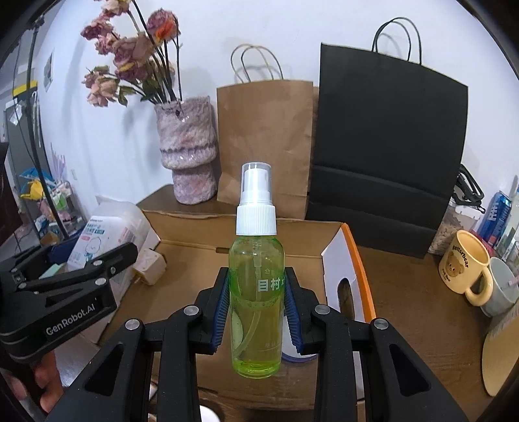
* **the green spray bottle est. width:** 1 in
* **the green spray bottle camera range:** 4 in
